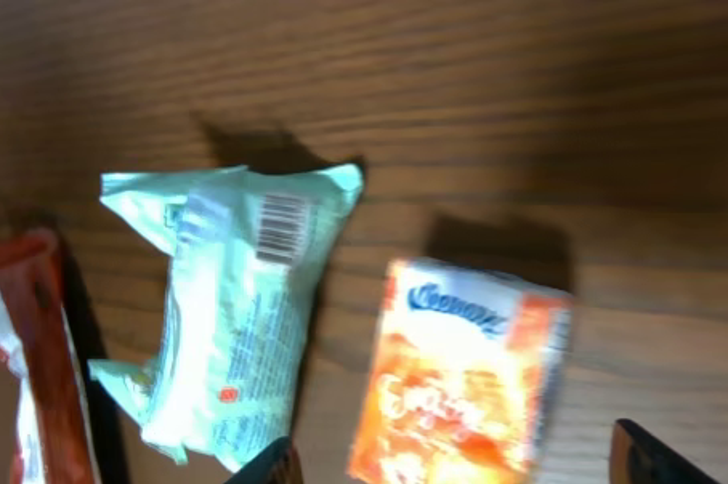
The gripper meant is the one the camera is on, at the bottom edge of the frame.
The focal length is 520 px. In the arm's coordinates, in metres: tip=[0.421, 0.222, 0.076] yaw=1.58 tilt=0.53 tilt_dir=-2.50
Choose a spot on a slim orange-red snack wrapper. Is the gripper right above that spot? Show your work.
Slim orange-red snack wrapper: at (472, 327)
Where the gripper would land: (503, 410)
Gap right in the picture ≈ -0.010 m
Gap up in the picture ≈ 0.022 m
Picture right, in the arm's axes = (cos(yaw), sin(yaw)) = (cos(1.58), sin(1.58)) = (-0.009, 1.000)
Picture up, in the arm's axes = (-sin(yaw), cos(yaw)) = (-1.000, -0.009)
Move = gap right * picture right + gap up * picture up = -0.010 * (-0.009, 1.000) + 0.022 * (-1.000, -0.009) = (-0.022, -0.010) m
New position = tip + move = (0.421, 0.222) + (-0.022, -0.010) = (0.399, 0.212) m
Length of the move = sqrt((-0.022)^2 + (-0.010)^2) = 0.024 m
Lined up (within 0.02 m)? 0.024 >= 0.02, so no
